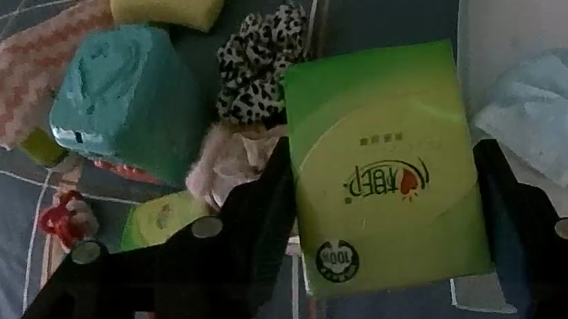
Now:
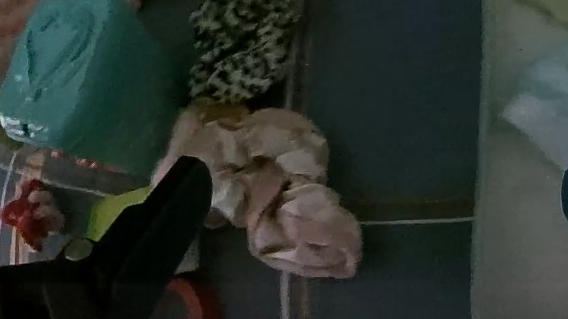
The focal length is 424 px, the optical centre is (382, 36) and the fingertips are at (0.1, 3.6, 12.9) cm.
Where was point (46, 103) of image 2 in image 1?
[99, 116]
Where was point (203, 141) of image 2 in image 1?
[231, 148]
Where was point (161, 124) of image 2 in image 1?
[192, 139]
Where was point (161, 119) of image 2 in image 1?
[191, 135]
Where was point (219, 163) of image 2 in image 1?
[243, 165]
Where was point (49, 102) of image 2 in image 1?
[102, 115]
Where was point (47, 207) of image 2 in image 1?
[84, 214]
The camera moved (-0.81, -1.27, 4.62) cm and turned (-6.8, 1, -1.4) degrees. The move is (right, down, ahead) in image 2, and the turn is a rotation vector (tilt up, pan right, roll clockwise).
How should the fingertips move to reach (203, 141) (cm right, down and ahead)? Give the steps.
In image 1: (231, 148)
Lens distortion: large, but it has little effect on this depth
Corrected for the turn = (231, 148) rotated by (6.8, -1, 1.4) degrees = (224, 92)
Disparity in y = 92 − 141 = -49 px
Pixels from centre = 92 − 36 = 56 px
Depth = (focal length × move down − pixels from centre × move ahead) ÷ disparity = (424 × (-1.27) − 56 × 4.62) ÷ (-49) = (-538.48 − 258.72) ÷ (-49) = -797.2 ÷ (-49) = 16.3 cm
Right of the camera ≈ -7.6 cm
Down from the camera ≈ 4.4 cm
From the fingertips = (right, down, depth) − fingertips = (-7.6, 4.4, 16.3) − (0.1, 3.6, 12.9) = (-7.7, 0.8, 3.4) cm
Between the fingers? no
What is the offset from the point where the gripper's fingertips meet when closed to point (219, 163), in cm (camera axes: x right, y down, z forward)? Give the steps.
In image 1: (243, 165)
Lens distortion: large, but it has little effect on this depth
Corrected for the turn = (243, 165) rotated by (6.8, -1, 1.4) degrees = (236, 109)
Disparity in y = 109 − 163 = -54 px
Pixels from centre = 109 − 36 = 73 px
Depth = (focal length × move down − pixels from centre × move ahead) ÷ disparity = (424 × (-1.27) − 73 × 4.62) ÷ (-54) = (-538.48 − 337.26) ÷ (-54) = -875.74 ÷ (-54) = 16.2 cm
Right of the camera ≈ -6.8 cm
Down from the camera ≈ 5.3 cm
From the fingertips = (right, down, depth) − fingertips = (-6.8, 5.3, 16.2) − (0.1, 3.6, 12.9) = (-6.9, 1.7, 3.3) cm
Between the fingers? no
